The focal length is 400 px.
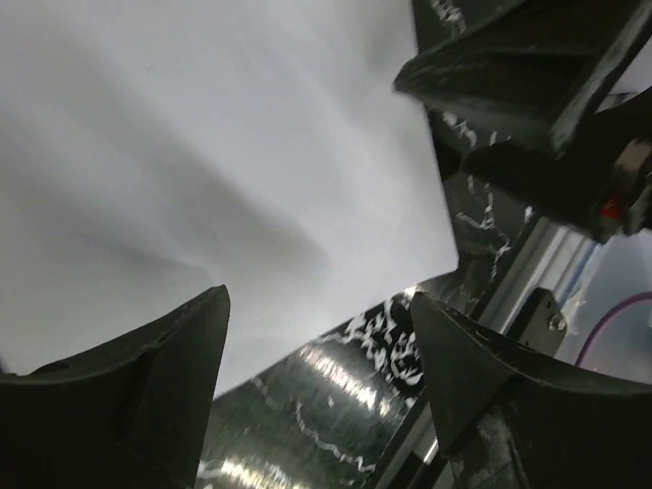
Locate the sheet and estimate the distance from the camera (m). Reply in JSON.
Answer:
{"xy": [204, 153], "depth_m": 0.156}

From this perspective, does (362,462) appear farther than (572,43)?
Yes

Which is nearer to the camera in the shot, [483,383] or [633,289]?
[483,383]

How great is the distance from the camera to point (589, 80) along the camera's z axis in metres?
0.113

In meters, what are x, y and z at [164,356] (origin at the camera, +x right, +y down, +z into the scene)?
(-0.036, 0.024, 0.087)

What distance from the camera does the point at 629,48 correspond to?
0.116 m

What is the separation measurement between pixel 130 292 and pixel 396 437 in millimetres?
196

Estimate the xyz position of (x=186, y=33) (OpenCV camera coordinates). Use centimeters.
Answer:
(-5.2, -7.9, 14.5)

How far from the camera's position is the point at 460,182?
0.249 meters

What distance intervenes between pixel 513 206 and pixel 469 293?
0.073 meters

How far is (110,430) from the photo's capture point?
0.065m

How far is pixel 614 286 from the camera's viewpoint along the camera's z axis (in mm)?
414

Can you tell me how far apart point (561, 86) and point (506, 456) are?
0.360 ft

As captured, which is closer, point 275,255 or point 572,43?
point 572,43

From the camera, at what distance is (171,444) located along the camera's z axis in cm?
9.2

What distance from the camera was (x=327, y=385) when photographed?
0.217m

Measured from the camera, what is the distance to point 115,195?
141 mm
